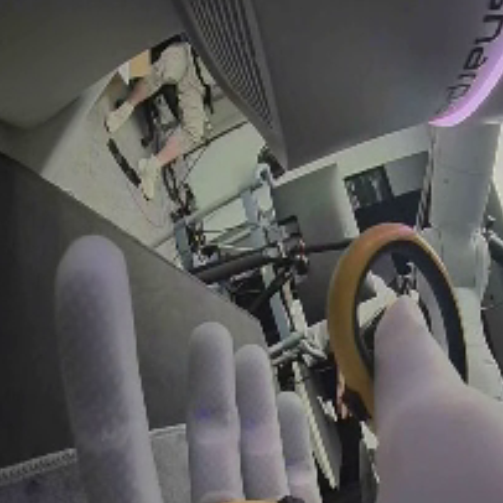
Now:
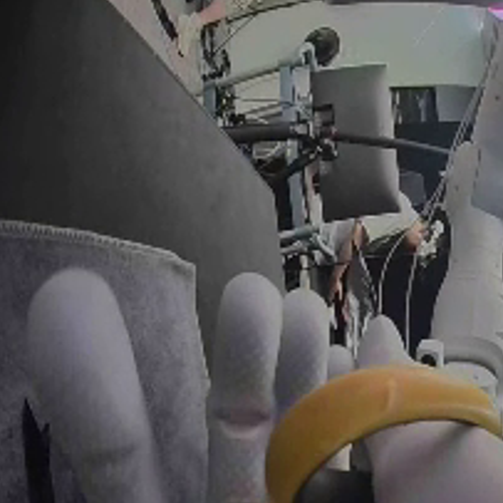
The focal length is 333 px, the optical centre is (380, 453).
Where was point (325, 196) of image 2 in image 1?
[305, 301]
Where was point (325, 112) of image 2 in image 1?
[290, 224]
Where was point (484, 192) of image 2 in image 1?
[451, 268]
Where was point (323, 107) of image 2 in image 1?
[287, 220]
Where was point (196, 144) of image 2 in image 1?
[187, 307]
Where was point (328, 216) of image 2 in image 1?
[311, 320]
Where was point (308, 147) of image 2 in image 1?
[282, 266]
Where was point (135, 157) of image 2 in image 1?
[139, 342]
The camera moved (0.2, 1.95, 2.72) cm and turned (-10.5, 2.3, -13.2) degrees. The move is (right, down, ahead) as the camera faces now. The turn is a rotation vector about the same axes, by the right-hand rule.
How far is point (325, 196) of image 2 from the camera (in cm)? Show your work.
Same point in image 1: (305, 301)
Lens distortion: too large to triangulate
Depth ≈ 130.0 cm
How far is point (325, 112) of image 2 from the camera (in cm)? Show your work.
Same point in image 1: (290, 224)
Lens distortion: too large to triangulate
Depth ≈ 116.1 cm
